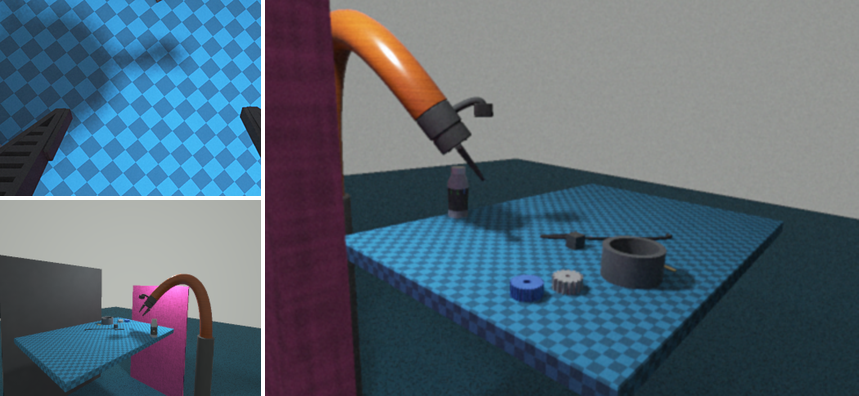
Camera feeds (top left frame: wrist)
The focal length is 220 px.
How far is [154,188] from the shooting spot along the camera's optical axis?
8.34 inches

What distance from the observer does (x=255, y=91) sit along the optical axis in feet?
0.709

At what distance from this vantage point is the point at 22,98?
0.717ft

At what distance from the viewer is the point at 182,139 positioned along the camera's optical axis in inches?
8.43

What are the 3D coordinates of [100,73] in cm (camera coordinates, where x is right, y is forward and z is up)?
(-2.9, 21.9, 2.4)

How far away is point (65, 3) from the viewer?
0.733 feet

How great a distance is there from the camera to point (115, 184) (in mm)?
213

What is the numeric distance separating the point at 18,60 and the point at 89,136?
3.90 inches

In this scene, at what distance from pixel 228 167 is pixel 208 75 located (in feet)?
0.304

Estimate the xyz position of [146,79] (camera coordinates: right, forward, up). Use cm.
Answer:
(1.6, 21.8, 1.8)

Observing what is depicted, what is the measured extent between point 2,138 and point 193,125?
0.181m

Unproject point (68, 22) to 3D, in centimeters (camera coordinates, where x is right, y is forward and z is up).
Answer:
(-6.0, 22.2, 7.4)

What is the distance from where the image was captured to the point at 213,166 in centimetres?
21.2

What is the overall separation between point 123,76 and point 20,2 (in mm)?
122

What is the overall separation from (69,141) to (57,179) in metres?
0.036

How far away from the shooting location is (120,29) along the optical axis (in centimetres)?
22.1

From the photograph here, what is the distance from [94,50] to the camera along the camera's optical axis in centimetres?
22.0

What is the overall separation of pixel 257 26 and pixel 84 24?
17.5 centimetres
